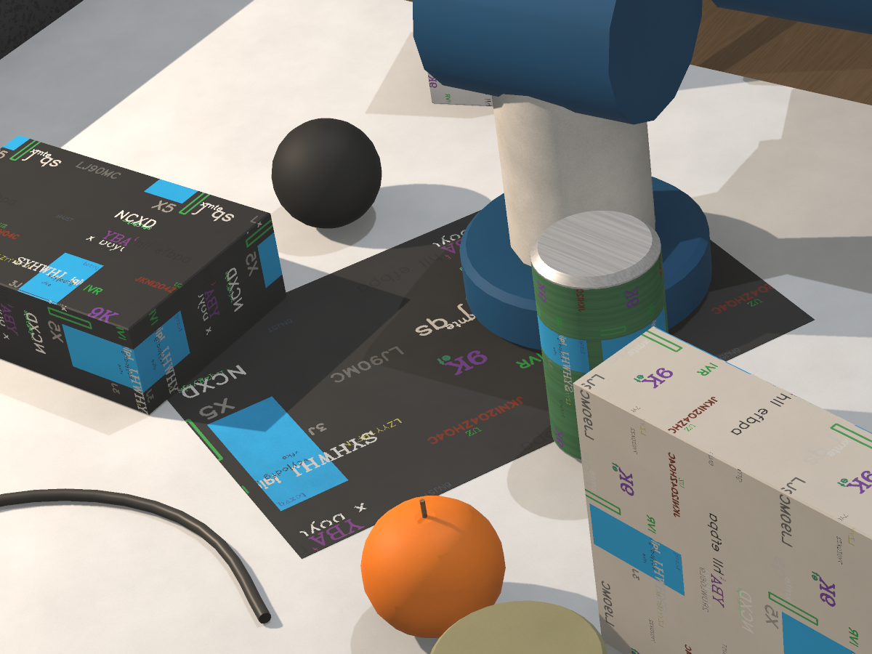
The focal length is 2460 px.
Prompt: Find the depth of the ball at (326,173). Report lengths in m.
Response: 1.46 m

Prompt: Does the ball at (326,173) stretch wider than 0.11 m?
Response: no

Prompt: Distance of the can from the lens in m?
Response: 1.22 m

